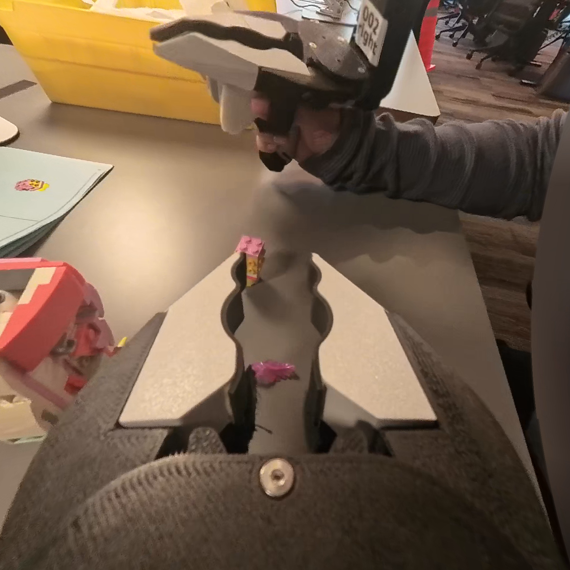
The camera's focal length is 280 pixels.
Next: point (63, 308) or point (205, 477), which is closer to the camera?
A: point (63, 308)
B: point (205, 477)
B
Give me the depth of point (298, 245).
A: 22.0 inches
B: 9.9 inches
C: 32.8 inches
D: 14.8 inches
B
Distance of point (470, 246) from the lens?
A: 52.4 inches
B: 109.9 inches
A
